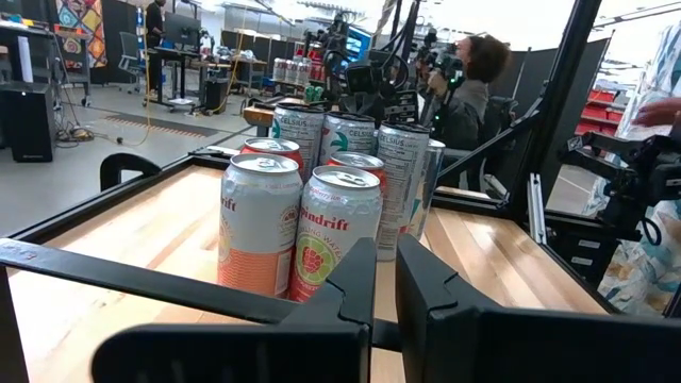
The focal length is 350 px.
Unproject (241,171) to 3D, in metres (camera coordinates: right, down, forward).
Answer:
(-0.076, -0.017, 0.260)

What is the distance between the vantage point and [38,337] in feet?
0.926

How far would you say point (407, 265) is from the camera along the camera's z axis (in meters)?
0.084

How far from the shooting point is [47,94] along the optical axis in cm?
297.2

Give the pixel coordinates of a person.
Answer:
[467,86]

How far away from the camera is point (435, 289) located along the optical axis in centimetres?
7.0

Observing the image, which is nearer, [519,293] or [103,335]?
[103,335]

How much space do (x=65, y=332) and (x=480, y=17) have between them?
207.45 inches

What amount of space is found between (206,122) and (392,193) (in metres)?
5.379

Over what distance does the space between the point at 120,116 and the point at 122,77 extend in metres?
1.079

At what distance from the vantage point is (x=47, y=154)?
120.67 inches

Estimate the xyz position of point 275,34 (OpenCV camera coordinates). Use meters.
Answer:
(-1.027, -2.429, 5.215)

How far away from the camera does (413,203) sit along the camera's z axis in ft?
1.317

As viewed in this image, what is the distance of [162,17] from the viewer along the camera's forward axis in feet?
16.205

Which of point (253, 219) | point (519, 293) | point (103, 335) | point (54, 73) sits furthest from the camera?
point (54, 73)

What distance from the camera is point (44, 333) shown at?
0.288m

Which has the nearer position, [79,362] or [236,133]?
[79,362]

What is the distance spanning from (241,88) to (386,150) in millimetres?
6054
